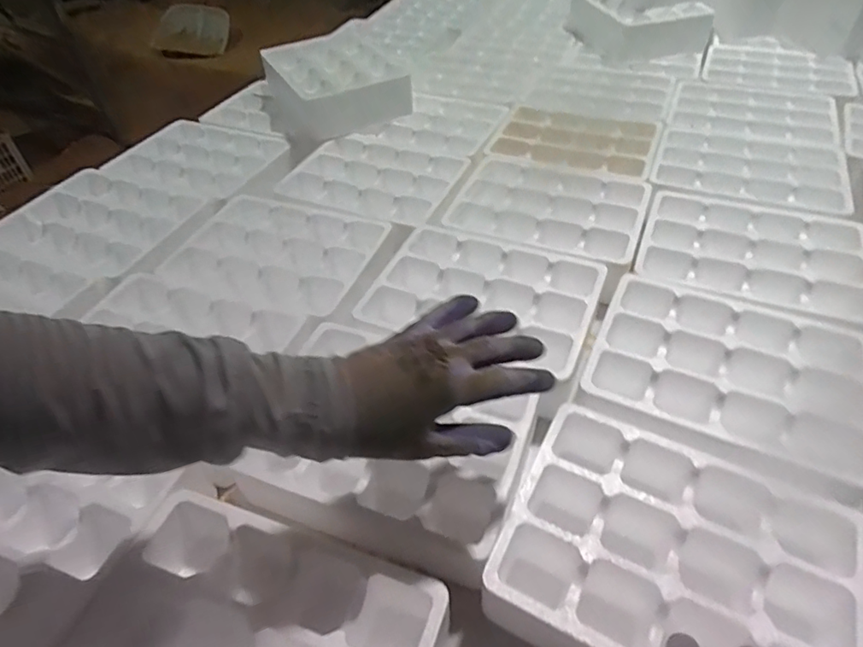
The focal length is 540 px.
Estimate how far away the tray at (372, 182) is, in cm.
78.3
